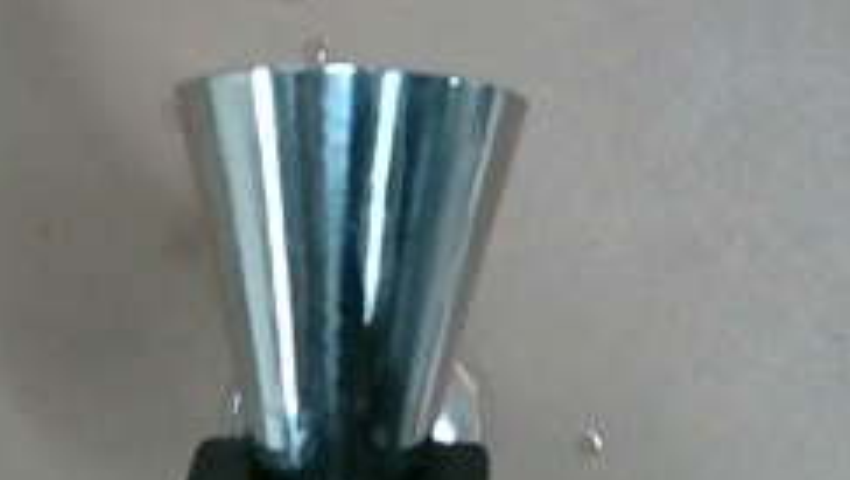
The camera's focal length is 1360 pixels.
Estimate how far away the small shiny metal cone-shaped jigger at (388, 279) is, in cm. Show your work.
Real span ~ 4.1 cm
Edge pixels: (343, 66), (423, 439)
Span in the image = sqrt((423 - 343)**2 + (439 - 66)**2) = 381 px
Distance = focal length * real span / span in the image = 1360 * 4.1 / 381 = 14.6 cm
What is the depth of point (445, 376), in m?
0.147
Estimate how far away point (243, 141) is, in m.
0.140
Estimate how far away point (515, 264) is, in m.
0.351
